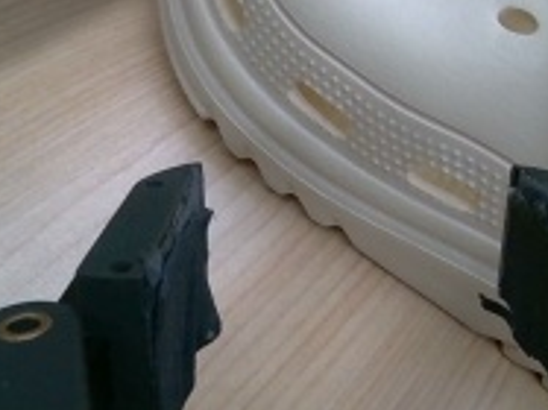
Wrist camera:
[request] Could you tell me how far apart the surface at (511, 393) and the surface at (115, 68) really are in cm?
[reply] ~15.0 centimetres
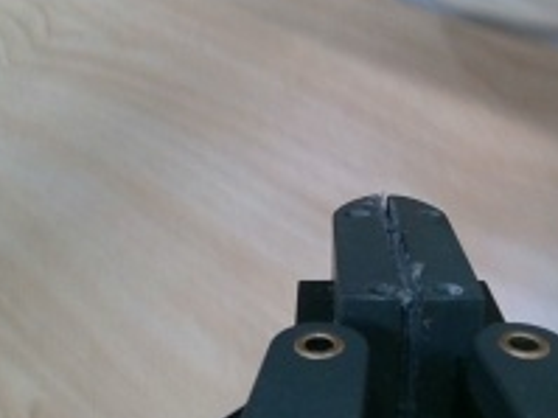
[request] Could you tell me how far apart the surface at (256, 270) and the surface at (82, 295) really are in cm?
[reply] ~6.7 centimetres
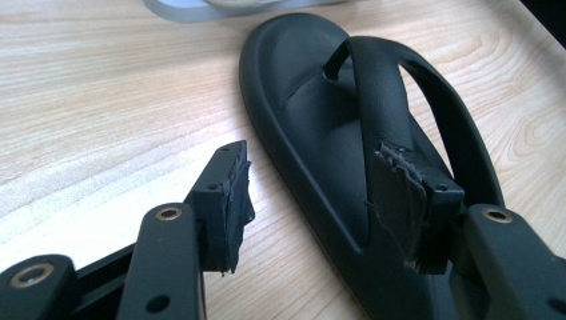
[request] Could you tell me how far apart the surface at (361, 250) and the surface at (559, 176) really are in cm?
[reply] ~27.8 centimetres
